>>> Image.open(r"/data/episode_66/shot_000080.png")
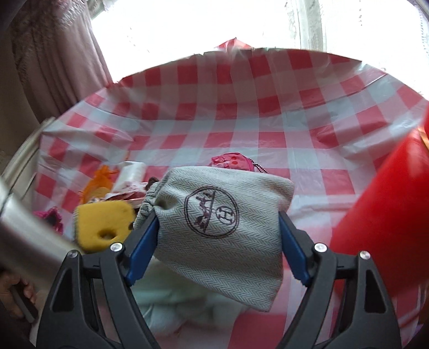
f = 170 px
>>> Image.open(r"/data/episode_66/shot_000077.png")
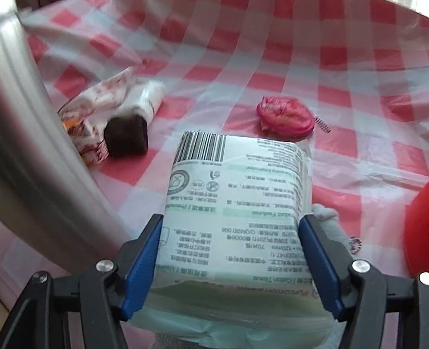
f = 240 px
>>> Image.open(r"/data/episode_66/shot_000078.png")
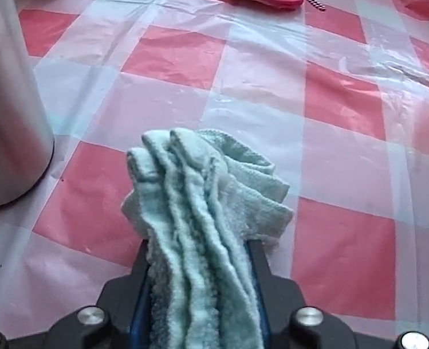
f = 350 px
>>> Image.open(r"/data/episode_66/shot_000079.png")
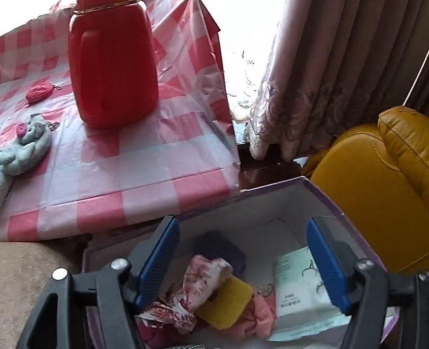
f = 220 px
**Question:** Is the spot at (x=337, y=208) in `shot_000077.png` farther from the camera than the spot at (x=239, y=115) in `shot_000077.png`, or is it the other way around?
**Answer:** The spot at (x=239, y=115) in `shot_000077.png`

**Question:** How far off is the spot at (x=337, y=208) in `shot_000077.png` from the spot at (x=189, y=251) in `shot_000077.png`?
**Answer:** 0.165m

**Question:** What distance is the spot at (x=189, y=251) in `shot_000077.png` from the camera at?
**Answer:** 0.100m

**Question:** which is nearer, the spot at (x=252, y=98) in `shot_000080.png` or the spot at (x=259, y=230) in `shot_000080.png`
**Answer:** The spot at (x=259, y=230) in `shot_000080.png`

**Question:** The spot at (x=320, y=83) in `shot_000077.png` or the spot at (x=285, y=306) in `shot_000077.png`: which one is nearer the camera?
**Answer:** The spot at (x=285, y=306) in `shot_000077.png`

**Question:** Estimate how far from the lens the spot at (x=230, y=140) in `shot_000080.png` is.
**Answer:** 0.351m

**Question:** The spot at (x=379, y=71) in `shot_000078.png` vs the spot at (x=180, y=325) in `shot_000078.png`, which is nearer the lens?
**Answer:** The spot at (x=180, y=325) in `shot_000078.png`

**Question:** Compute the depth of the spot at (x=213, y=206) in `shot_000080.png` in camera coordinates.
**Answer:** 0.102m

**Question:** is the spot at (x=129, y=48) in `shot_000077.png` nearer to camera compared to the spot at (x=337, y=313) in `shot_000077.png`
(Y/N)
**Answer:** N

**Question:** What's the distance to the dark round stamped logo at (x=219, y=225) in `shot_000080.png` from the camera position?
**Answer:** 0.097m

